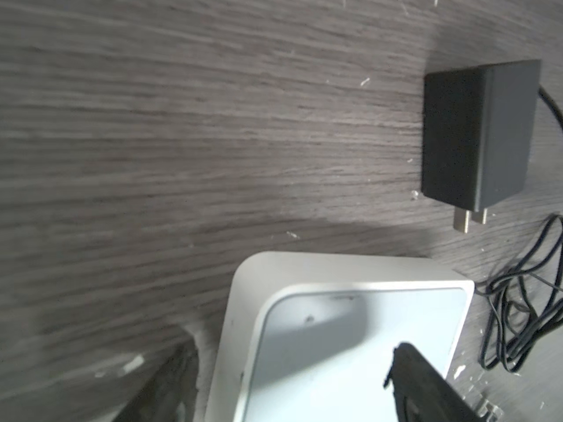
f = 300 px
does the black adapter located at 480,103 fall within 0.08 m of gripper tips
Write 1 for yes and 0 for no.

0

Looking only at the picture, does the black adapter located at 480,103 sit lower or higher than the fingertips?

higher

